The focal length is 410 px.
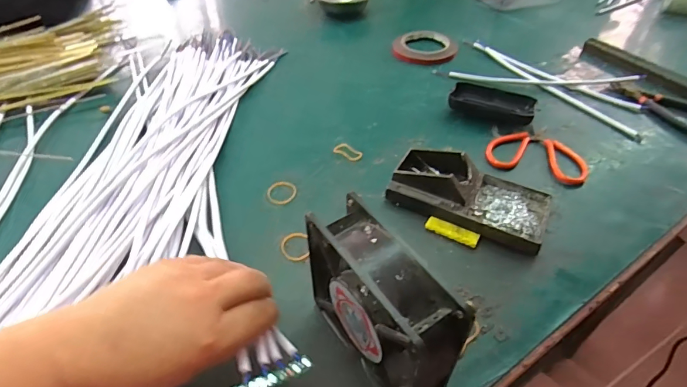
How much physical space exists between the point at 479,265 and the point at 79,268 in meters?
0.364

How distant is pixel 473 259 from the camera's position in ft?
1.279

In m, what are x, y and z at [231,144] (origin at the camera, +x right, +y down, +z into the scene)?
(-0.140, -0.062, 0.511)

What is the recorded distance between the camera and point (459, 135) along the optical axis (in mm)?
534

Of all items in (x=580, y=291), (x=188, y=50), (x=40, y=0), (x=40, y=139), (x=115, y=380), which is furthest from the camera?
(x=40, y=0)

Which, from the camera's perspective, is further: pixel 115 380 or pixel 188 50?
pixel 188 50

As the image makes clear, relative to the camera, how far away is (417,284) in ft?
0.787

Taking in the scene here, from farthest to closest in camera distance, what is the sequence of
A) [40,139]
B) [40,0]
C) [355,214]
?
[40,0], [40,139], [355,214]

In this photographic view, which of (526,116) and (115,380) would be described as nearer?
(115,380)

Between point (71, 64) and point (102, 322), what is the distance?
570 mm

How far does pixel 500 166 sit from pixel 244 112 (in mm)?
344

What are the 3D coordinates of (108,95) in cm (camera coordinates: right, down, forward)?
(-35.2, -14.6, 60.8)

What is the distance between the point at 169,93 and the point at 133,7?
440 mm

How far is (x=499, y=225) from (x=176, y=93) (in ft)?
1.514

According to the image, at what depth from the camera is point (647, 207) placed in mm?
434

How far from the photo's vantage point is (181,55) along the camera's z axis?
26.45 inches

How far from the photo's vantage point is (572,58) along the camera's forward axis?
0.701m

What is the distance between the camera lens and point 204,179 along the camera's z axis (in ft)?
1.476

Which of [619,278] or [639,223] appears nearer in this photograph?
[619,278]

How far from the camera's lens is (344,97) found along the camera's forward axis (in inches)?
23.43

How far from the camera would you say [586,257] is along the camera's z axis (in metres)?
0.391

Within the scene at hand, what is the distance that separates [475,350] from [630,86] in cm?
51.2

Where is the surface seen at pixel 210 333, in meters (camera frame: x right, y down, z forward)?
(-0.077, 0.081, 0.237)
